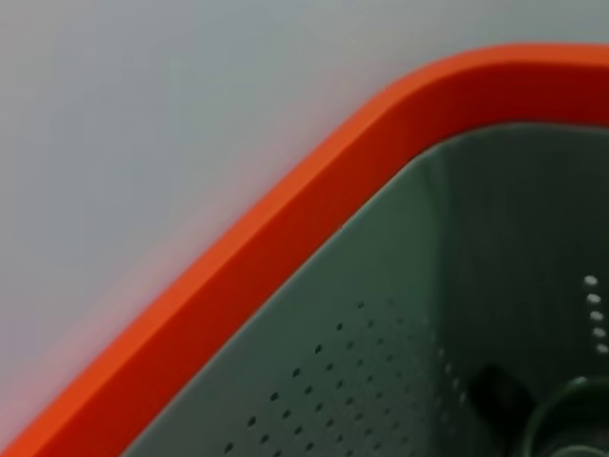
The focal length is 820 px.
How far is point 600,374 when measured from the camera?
0.315 m

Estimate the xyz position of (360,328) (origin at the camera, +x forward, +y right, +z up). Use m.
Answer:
(0.264, 0.018, -0.032)

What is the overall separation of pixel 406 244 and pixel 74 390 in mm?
111

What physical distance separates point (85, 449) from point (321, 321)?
0.077 metres

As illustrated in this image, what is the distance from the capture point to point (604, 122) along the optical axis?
23.0 centimetres

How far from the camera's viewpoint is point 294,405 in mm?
255

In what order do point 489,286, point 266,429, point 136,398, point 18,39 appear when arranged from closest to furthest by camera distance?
point 18,39 < point 136,398 < point 266,429 < point 489,286

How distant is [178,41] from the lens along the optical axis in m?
0.209

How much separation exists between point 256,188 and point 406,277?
0.064 meters

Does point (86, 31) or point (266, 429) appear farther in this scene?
point (266, 429)

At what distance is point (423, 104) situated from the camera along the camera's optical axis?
0.242 metres

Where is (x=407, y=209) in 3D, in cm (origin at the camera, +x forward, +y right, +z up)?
(25.7, 3.2, 0.6)

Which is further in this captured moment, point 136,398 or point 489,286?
point 489,286

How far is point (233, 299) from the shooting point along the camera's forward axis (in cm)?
22.5

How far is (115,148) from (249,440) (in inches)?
3.85

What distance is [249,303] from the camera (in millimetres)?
229

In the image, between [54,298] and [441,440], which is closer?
[54,298]

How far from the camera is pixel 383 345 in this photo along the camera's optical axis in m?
0.275

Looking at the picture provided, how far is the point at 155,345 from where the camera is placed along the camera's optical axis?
212 millimetres

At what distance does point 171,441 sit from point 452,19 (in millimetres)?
163

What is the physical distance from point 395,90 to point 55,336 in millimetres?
116

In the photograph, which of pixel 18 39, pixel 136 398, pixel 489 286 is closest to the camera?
pixel 18 39

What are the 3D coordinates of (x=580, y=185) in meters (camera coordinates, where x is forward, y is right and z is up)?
(0.253, 0.086, 0.013)
